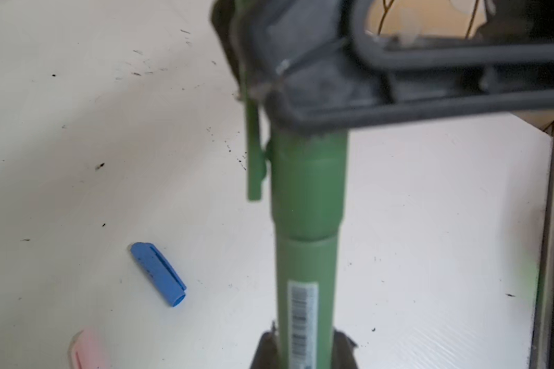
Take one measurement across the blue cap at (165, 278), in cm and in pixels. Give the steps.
Physical size ≈ 5.8 cm
Endpoints: (138, 242), (181, 300)
Size in pixels = √((181 − 138)² + (300 − 242)²) = 72 px
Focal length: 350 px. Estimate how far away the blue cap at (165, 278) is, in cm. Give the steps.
Distance = focal length × physical size / size in pixels = 350 × 5.8 / 72 = 28.2 cm
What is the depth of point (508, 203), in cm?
42.1
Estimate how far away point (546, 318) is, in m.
0.341
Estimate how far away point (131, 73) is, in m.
0.404
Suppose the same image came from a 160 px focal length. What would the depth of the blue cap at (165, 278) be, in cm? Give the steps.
Distance = focal length × physical size / size in pixels = 160 × 5.8 / 72 = 12.9 cm
